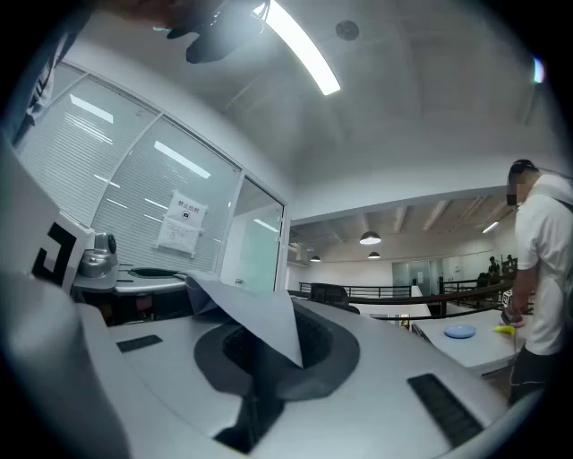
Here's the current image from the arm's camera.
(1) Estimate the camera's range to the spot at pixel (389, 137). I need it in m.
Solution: 1.52
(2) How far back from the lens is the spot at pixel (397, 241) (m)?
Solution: 4.83
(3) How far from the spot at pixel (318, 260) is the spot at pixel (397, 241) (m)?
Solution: 3.70
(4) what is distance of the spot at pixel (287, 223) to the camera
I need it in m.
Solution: 2.06
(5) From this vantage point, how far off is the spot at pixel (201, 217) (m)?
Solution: 1.05
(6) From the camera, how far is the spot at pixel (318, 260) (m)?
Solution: 6.24
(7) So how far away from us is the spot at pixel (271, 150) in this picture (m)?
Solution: 1.94
